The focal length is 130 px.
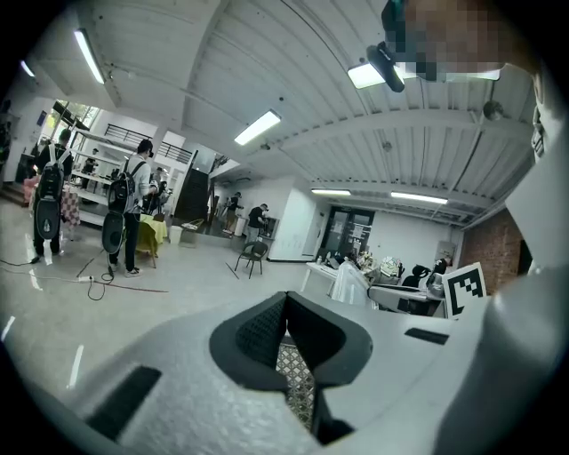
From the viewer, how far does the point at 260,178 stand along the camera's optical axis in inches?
203.11

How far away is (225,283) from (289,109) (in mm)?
2957

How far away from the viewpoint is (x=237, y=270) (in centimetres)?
266.9

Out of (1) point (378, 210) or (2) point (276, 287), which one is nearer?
(2) point (276, 287)

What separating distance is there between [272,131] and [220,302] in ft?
10.024

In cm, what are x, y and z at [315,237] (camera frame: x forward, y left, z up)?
(503.1, -116.4, -44.1)

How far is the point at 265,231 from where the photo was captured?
4.177 meters

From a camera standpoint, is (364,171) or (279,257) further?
(279,257)

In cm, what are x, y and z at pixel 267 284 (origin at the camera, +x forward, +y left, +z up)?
(244.0, 33.6, -112.8)

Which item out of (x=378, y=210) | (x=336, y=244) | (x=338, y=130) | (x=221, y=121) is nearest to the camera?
(x=338, y=130)

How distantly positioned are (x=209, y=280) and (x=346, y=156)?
3.469 meters

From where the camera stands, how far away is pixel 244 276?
247.3cm

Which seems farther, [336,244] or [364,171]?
[336,244]

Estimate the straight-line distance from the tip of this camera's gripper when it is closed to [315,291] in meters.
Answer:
2.970

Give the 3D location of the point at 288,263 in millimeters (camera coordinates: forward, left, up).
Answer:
(4337, -127, -1237)

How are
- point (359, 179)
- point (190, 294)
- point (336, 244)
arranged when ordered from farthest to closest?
point (336, 244) → point (359, 179) → point (190, 294)

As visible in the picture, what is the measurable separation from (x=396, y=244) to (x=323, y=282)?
272.9cm

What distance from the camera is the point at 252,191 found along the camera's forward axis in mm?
5355

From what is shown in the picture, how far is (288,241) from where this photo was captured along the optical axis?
14.045 feet

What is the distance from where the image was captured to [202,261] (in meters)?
2.476

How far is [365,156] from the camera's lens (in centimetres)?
222.9

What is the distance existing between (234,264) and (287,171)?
3.106m

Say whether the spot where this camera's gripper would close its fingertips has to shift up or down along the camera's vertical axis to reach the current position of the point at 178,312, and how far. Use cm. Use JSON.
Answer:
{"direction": "down", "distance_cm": 86.9}

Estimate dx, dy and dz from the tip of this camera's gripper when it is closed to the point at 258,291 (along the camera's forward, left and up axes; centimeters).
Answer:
(198.7, 45.1, -105.3)

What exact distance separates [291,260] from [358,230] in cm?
256.3

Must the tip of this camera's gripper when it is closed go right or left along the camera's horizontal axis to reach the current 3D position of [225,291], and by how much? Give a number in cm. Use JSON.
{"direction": "left", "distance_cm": 88.9}

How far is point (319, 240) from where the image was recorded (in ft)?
16.650
